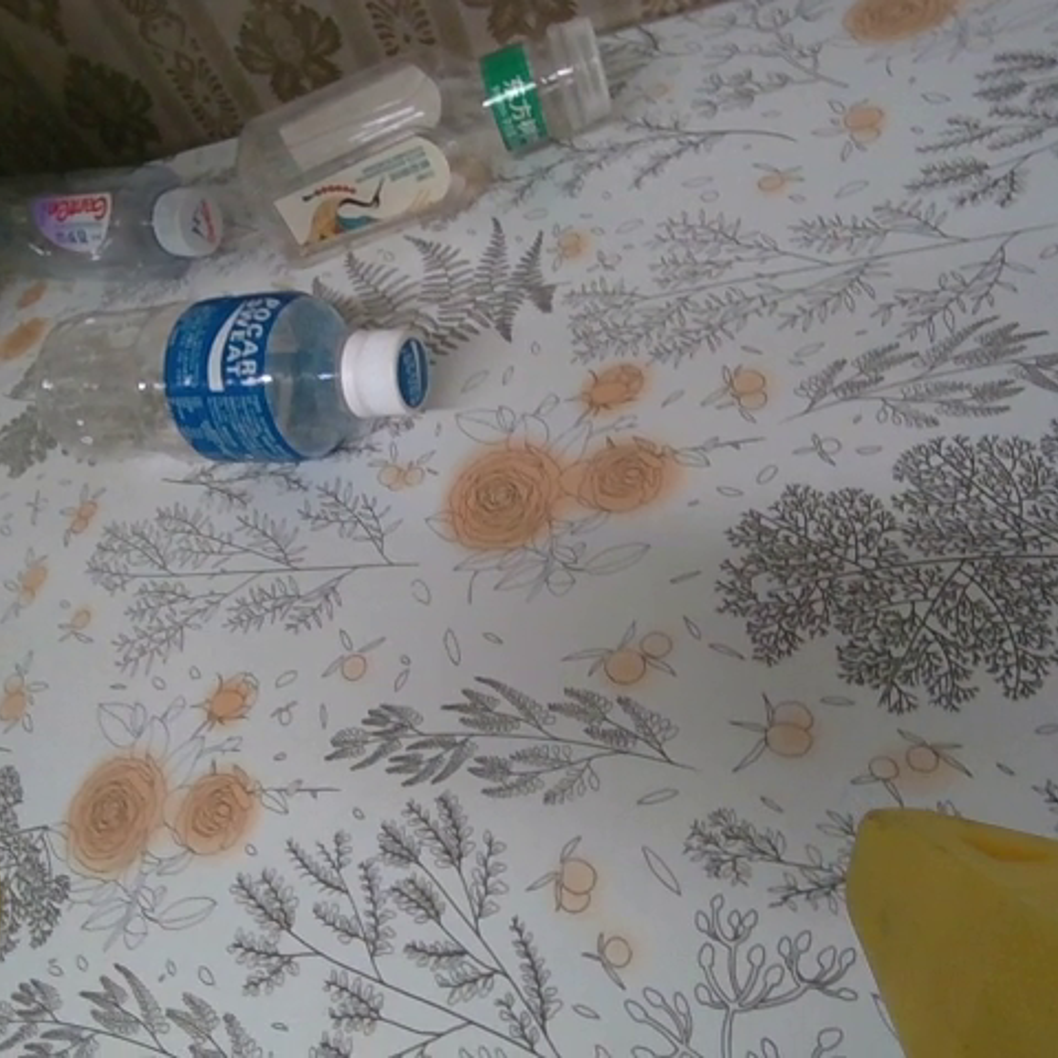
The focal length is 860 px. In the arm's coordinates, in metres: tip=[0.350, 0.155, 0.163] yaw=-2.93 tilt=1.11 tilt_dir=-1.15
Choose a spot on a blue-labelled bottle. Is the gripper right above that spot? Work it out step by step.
Blue-labelled bottle: pixel (256, 375)
Going straight down, the gripper lands at: (662, 1011)
Offset right in the picture ~ -0.093 m
Offset up in the picture ~ 0.193 m
Picture right, in the arm's axes = (cos(yaw), sin(yaw)) = (cos(-2.93), sin(-2.93)) = (-0.978, -0.210)
Picture up, in the arm's axes = (-sin(yaw), cos(yaw)) = (0.210, -0.978)
Move = offset right * picture right + offset up * picture up = -0.093 * (-0.978, -0.210) + 0.193 * (0.210, -0.978) = (0.131, -0.169) m
New position = tip + move = (0.350, 0.155) + (0.131, -0.169) = (0.481, -0.014) m
Length of the move = sqrt(0.131**2 + (-0.169)**2) = 0.214 m
Lined up (within 0.02 m)? 0.214 >= 0.02, so no
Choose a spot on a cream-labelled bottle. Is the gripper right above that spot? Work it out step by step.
Cream-labelled bottle: pixel (397, 144)
Going straight down, the gripper lands at: (662, 1011)
Offset right in the picture ~ -0.043 m
Offset up in the picture ~ 0.320 m
Picture right, in the arm's axes = (cos(yaw), sin(yaw)) = (cos(-2.93), sin(-2.93)) = (-0.978, -0.210)
Picture up, in the arm's axes = (-sin(yaw), cos(yaw)) = (0.210, -0.978)
Move = offset right * picture right + offset up * picture up = -0.043 * (-0.978, -0.210) + 0.320 * (0.210, -0.978) = (0.109, -0.304) m
New position = tip + move = (0.350, 0.155) + (0.109, -0.304) = (0.459, -0.149) m
Length of the move = sqrt(0.109**2 + (-0.304)**2) = 0.323 m
Lined up (within 0.02 m)? 0.323 >= 0.02, so no
